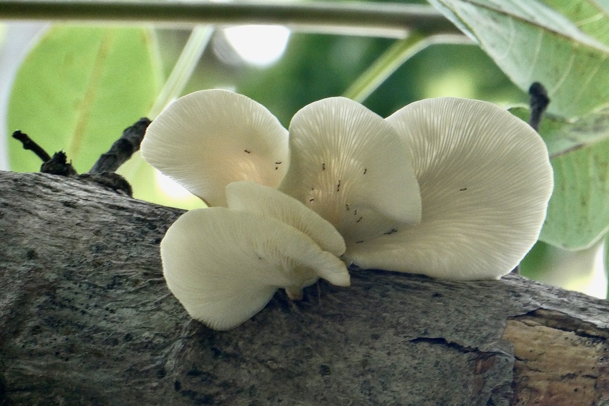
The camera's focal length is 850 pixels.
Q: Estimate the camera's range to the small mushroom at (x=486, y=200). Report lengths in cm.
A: approx. 21.8 centimetres
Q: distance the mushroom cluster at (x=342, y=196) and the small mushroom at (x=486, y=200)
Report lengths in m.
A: approx. 0.037 metres
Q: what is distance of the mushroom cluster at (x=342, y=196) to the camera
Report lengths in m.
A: approx. 0.216 metres
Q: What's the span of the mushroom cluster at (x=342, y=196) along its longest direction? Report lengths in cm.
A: approx. 9.7 centimetres
